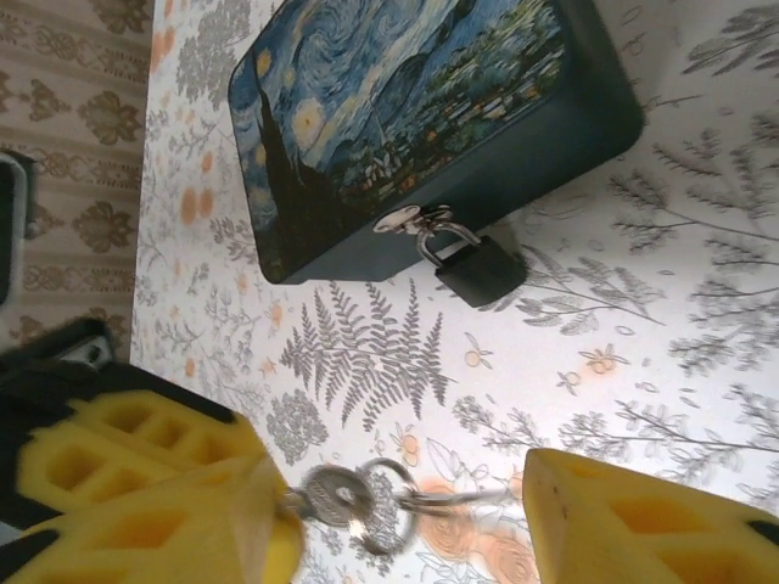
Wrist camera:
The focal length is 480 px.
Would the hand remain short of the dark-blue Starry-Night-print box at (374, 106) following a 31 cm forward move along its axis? No
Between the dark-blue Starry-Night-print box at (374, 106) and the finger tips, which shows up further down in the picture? The finger tips are further down in the picture.
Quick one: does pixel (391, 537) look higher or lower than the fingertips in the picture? Pixel (391, 537) is lower in the picture.
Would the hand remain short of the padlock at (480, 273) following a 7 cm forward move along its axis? Yes
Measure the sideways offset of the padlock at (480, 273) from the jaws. Something like 3.8 cm to the right.
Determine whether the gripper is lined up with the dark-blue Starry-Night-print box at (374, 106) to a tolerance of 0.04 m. No
